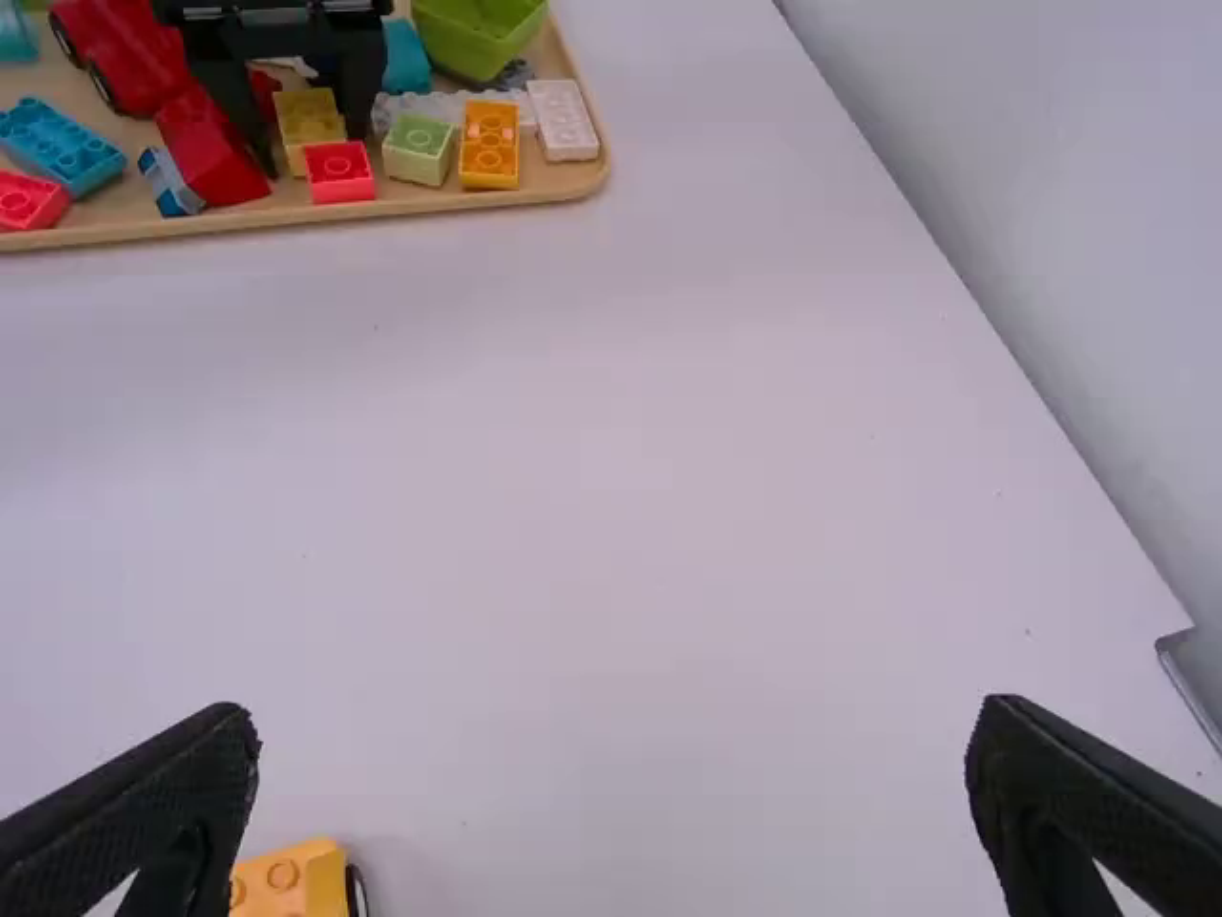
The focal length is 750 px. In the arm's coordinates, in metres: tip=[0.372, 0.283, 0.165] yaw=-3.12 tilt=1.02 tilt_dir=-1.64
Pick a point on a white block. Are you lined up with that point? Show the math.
White block: at (564, 119)
Going straight down, the gripper lands at: (535, 868)
Offset right in the image ~ -0.006 m (as if seen from straight overhead; perspective puts the point's pixel right of the landing spot)
Offset up in the image ~ 0.402 m
Image right, in the arm's axes = (cos(yaw), sin(yaw)) = (cos(-3.12), sin(-3.12)) = (-1.000, -0.022)
Image up, in the arm's axes = (-sin(yaw), cos(yaw)) = (0.022, -1.000)
Move = offset right * image right + offset up * image up = -0.006 * (-1.000, -0.022) + 0.402 * (0.022, -1.000) = (0.015, -0.402) m
Goal = tip + move = (0.372, 0.283) + (0.015, -0.402) = (0.387, -0.119) m
Distance to move = sqrt(0.015**2 + (-0.402)**2) = 0.402 m
Lined up (within 0.02 m)? 0.402 >= 0.02, so no
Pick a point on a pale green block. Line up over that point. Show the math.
Pale green block: at (417, 151)
Going straight down, the gripper lands at: (535, 868)
Offset right in the image ~ -0.087 m
Offset up in the image ~ 0.344 m
Image right, in the arm's axes = (cos(yaw), sin(yaw)) = (cos(-3.12), sin(-3.12)) = (-1.000, -0.022)
Image up, in the arm's axes = (-sin(yaw), cos(yaw)) = (0.022, -1.000)
Move = offset right * image right + offset up * image up = -0.087 * (-1.000, -0.022) + 0.344 * (0.022, -1.000) = (0.095, -0.342) m
Goal = tip + move = (0.372, 0.283) + (0.095, -0.342) = (0.467, -0.059) m
Distance to move = sqrt(0.095**2 + (-0.342)**2) = 0.355 m
Lined up before the move (within 0.02 m)? 0.355 >= 0.02, so no
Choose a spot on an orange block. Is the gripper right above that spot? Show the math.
Orange block: at (491, 146)
Going straight down, the gripper lands at: (535, 868)
Offset right in the image ~ -0.046 m
Offset up in the image ~ 0.355 m
Image right, in the arm's axes = (cos(yaw), sin(yaw)) = (cos(-3.12), sin(-3.12)) = (-1.000, -0.022)
Image up, in the arm's axes = (-sin(yaw), cos(yaw)) = (0.022, -1.000)
Move = offset right * image right + offset up * image up = -0.046 * (-1.000, -0.022) + 0.355 * (0.022, -1.000) = (0.054, -0.354) m
Goal = tip + move = (0.372, 0.283) + (0.054, -0.354) = (0.426, -0.071) m
Distance to move = sqrt(0.054**2 + (-0.354)**2) = 0.358 m
Lined up (within 0.02 m)? 0.358 >= 0.02, so no
